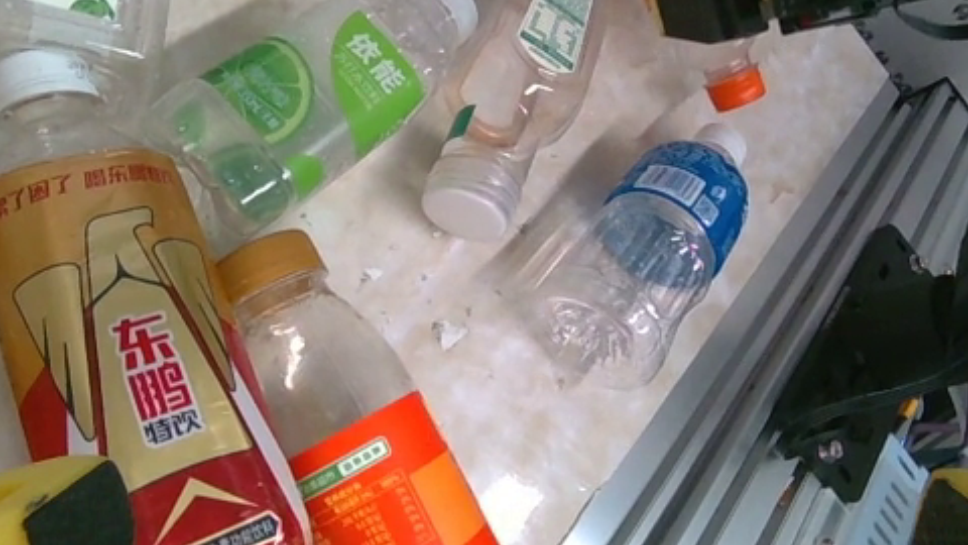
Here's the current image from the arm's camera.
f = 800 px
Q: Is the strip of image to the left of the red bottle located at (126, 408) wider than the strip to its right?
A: No.
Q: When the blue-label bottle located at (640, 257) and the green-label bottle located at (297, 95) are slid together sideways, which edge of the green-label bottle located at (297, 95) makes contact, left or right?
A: Right.
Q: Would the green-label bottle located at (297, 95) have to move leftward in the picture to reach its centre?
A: No.
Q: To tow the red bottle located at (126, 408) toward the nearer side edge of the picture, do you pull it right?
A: No.
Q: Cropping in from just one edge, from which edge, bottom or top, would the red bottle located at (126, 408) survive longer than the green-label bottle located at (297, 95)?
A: Top.
